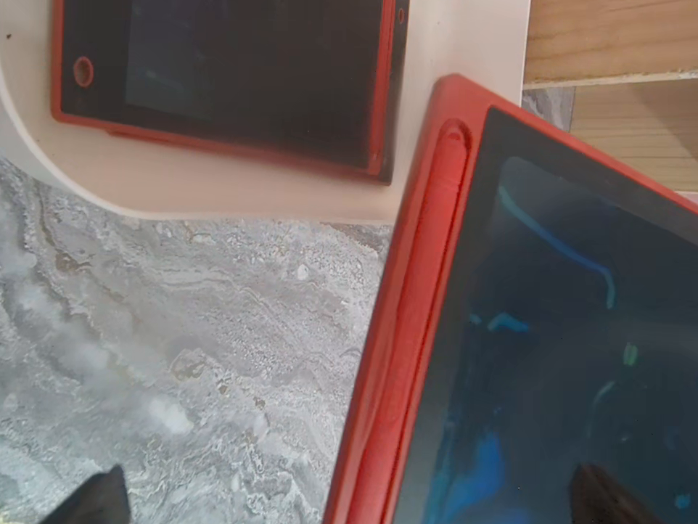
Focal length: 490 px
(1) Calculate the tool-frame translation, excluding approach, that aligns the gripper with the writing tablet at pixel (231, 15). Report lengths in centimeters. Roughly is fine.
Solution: The gripper should go 6 cm left and 6 cm up.
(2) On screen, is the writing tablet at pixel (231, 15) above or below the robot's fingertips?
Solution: In the picture, the writing tablet at pixel (231, 15) is above the robot's fingertips.
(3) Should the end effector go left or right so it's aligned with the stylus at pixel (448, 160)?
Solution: Right!
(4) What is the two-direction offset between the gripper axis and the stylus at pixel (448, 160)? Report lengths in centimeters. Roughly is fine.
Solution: The in-plane displacement from the gripper axis to the stylus at pixel (448, 160) amounts to 2 cm right and 5 cm up.
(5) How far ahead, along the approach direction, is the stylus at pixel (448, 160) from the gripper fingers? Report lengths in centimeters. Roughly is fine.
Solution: Still 5 cm.
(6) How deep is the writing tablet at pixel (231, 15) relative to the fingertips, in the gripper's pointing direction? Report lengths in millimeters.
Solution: Approx. 213 mm.
